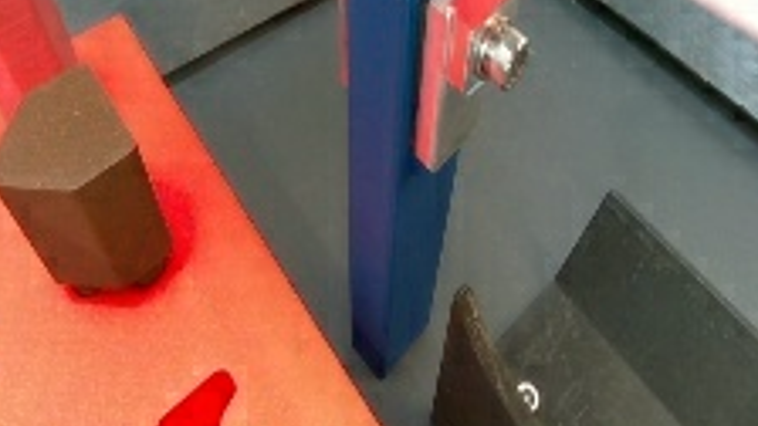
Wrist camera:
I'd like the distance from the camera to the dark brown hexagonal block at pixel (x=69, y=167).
6 inches or so.

